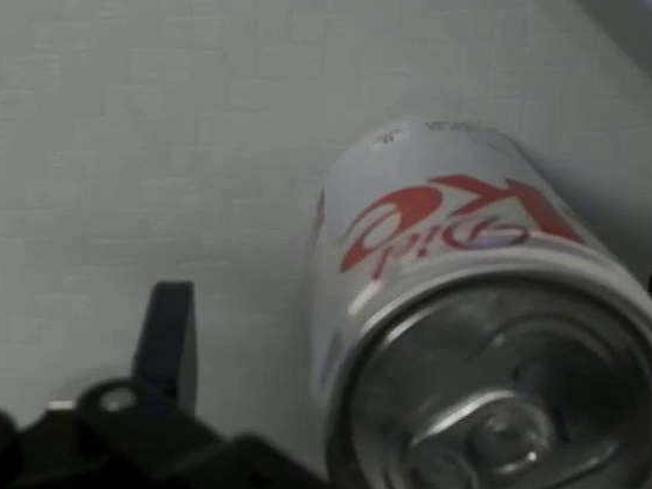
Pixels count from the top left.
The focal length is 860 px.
(1) Is the point at (x=415, y=53) or is the point at (x=489, y=339) the farther one from the camera?
Solution: point at (x=415, y=53)
(2) how far is it the point at (x=415, y=53) to the point at (x=489, y=339)
I need it in metres. Digits only.
Solution: 0.103
(3) depth of the point at (x=216, y=296)
I need it in metres. Digits only.
Solution: 0.243
(4) Depth of the silver can at (x=450, y=210) from the viewer, in metres? Digits only.
Solution: 0.157
